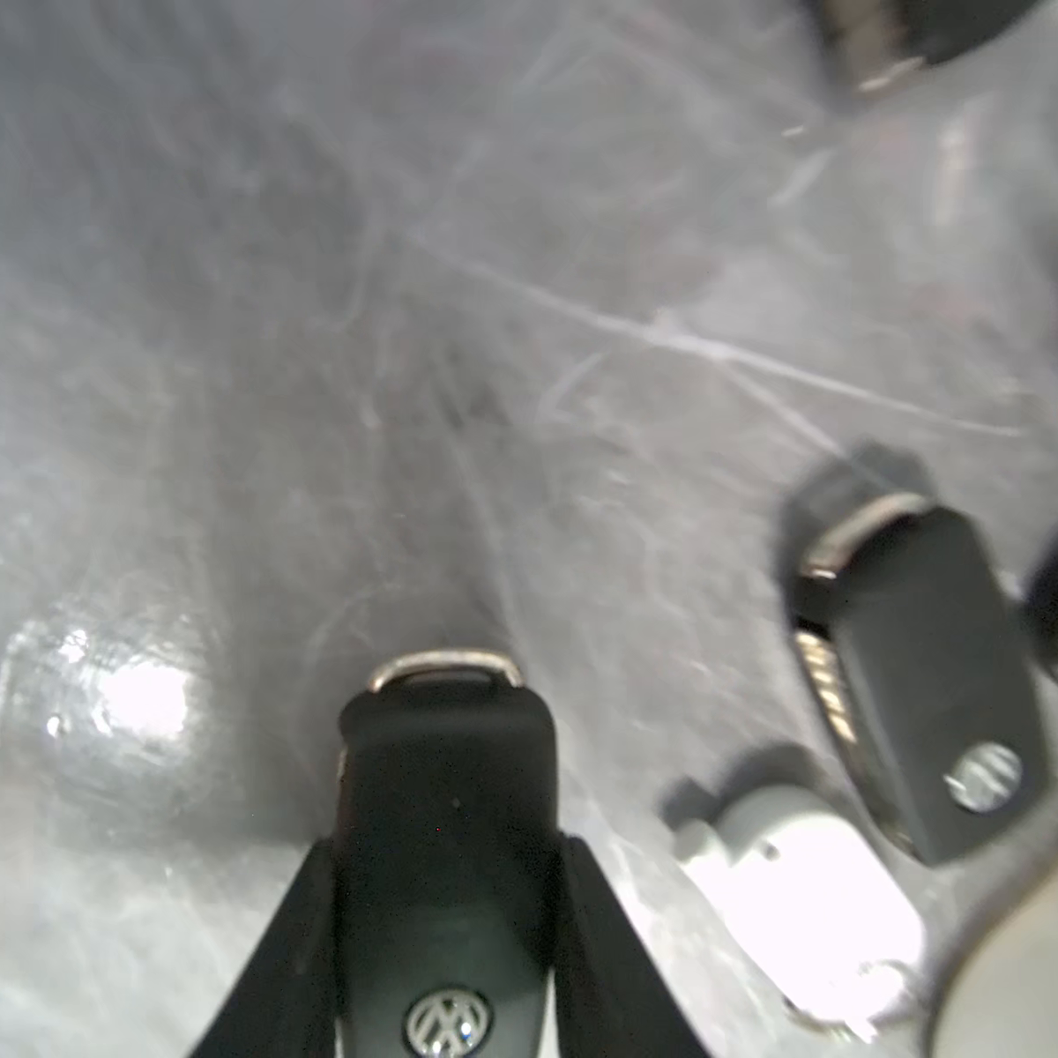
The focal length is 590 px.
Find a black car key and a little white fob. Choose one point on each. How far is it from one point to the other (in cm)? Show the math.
Black car key: at (911, 648), depth ≈ 9.9 cm
Little white fob: at (799, 887), depth ≈ 10.8 cm
Gap across the image ≈ 4.5 cm
Depth gap = 10.8 − 9.9 = 0.9 cm
Straight-line distance = √(gap across the image² + depth gap²) = √(4.5² + 0.9²) = 4.6 cm
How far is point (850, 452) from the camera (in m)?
0.105
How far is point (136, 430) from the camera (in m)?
0.083
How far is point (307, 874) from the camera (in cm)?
8.4
